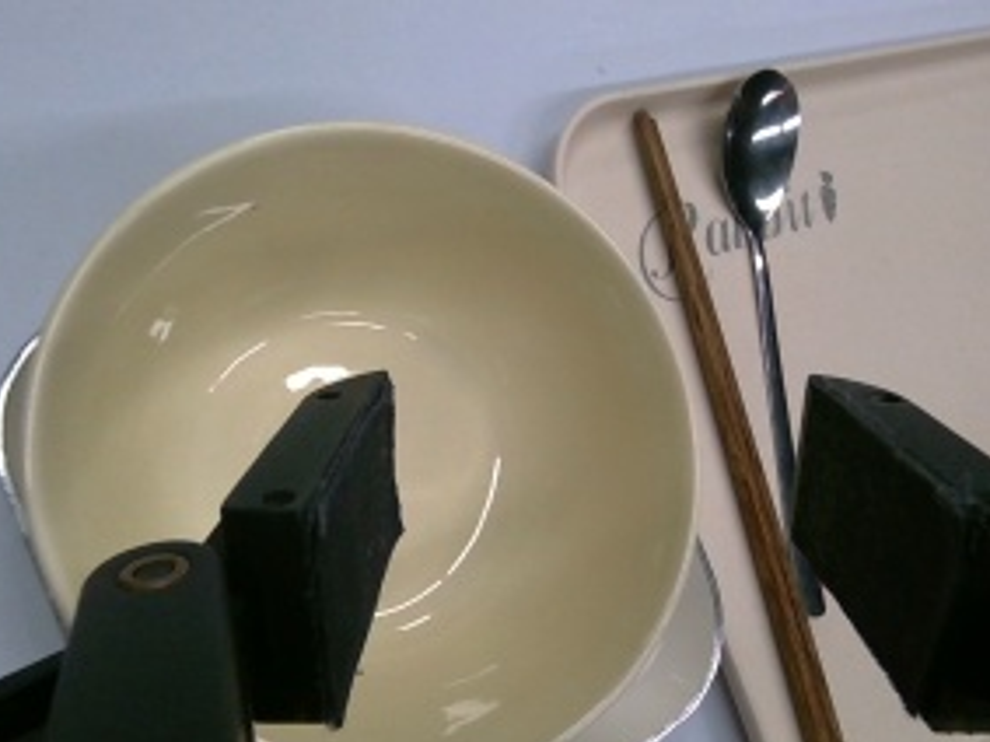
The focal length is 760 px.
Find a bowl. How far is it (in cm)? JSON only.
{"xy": [348, 250], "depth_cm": 16.8}
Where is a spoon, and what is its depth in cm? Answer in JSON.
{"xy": [760, 138], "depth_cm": 25.6}
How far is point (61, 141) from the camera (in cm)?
18.0
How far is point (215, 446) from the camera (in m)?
0.177
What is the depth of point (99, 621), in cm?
6.3
